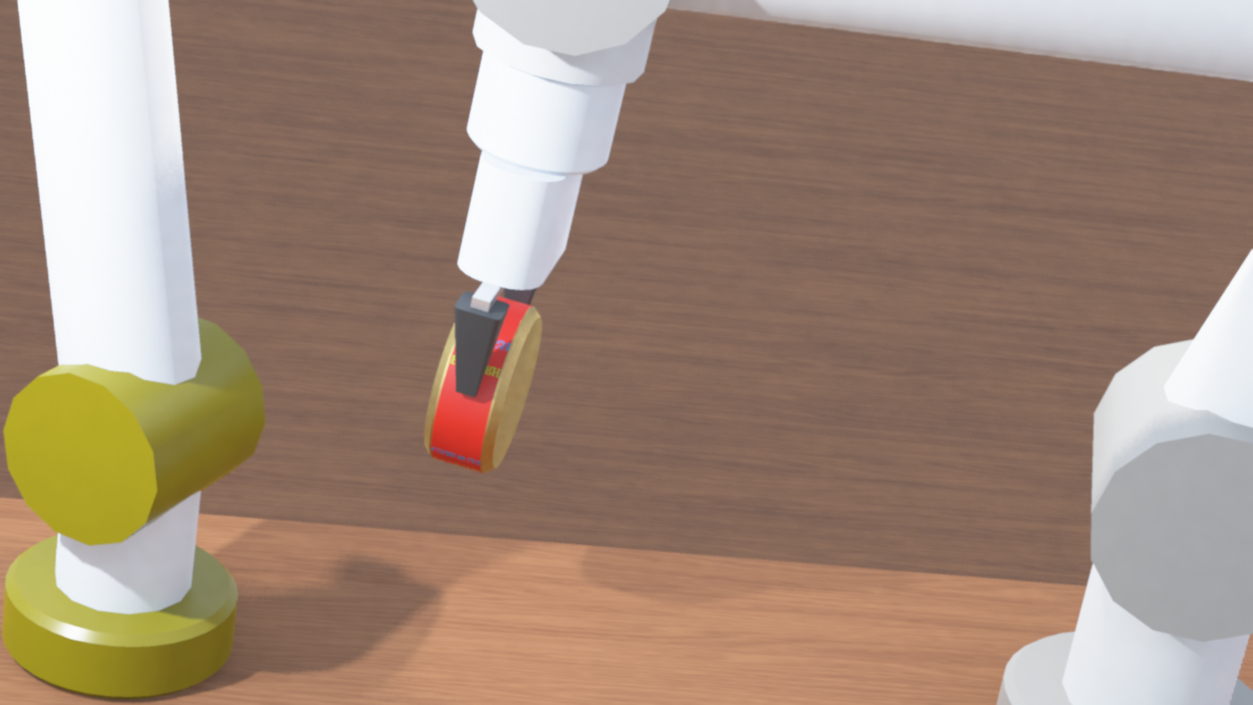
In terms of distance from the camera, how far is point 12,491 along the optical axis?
3.17m

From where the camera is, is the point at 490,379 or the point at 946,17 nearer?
the point at 946,17

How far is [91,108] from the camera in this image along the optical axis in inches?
45.35

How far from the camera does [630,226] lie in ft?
13.97

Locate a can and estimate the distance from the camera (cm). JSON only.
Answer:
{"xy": [496, 401], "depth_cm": 126.4}

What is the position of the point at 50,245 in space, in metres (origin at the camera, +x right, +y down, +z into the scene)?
(-0.256, -0.048, 1.186)

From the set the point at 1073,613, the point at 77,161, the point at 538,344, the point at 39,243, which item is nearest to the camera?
the point at 77,161

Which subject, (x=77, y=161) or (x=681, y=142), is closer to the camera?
(x=77, y=161)

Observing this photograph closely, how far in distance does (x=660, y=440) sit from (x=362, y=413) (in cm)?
39.9

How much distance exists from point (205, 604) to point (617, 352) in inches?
100.86

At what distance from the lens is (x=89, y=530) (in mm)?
1206

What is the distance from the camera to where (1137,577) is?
122.4cm

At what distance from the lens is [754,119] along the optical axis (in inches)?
190.38

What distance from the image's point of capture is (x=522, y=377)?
1305mm

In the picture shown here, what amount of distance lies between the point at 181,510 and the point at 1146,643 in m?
0.46

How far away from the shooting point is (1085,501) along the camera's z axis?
11.824 ft

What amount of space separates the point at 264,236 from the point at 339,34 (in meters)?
1.00

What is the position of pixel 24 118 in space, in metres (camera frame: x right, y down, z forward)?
(-0.964, -0.375, 4.275)
